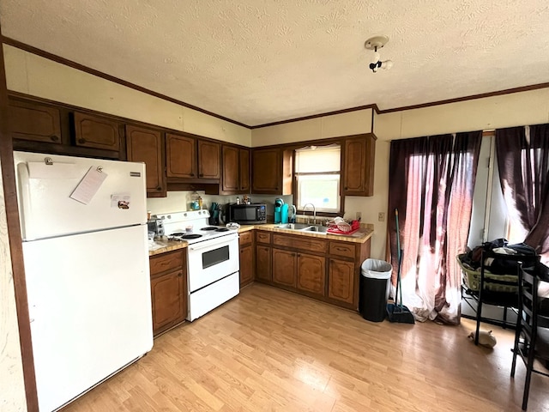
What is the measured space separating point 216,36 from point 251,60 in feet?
1.15

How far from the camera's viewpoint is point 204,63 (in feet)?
6.12

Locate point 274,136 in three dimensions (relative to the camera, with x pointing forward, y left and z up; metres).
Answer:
(3.62, 0.01, 1.10)

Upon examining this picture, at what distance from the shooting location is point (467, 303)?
250 cm

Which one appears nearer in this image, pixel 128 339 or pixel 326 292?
pixel 128 339

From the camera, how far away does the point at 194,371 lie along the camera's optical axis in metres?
1.90

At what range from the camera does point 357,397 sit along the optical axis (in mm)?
1661

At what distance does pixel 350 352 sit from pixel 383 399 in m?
0.48

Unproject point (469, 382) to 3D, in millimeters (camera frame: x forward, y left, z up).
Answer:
(1780, -1512, -1366)

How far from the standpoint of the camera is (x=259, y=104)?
2799mm

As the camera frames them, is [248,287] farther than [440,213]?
Yes

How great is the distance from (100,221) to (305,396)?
6.37 feet

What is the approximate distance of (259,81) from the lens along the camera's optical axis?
2.18 m

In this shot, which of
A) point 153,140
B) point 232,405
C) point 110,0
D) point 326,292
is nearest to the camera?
point 110,0

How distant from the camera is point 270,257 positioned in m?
3.37

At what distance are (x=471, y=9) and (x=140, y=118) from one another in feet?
8.75

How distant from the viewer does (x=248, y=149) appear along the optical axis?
3.82 m

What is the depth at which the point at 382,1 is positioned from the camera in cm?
123

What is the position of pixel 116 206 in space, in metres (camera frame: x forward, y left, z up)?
(1.72, 1.18, 0.00)

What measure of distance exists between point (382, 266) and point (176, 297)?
2457mm

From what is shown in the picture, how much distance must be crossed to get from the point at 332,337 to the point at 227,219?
213cm

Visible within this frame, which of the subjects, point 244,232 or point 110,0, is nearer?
point 110,0

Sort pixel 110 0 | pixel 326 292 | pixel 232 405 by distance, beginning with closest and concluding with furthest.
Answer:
1. pixel 110 0
2. pixel 232 405
3. pixel 326 292
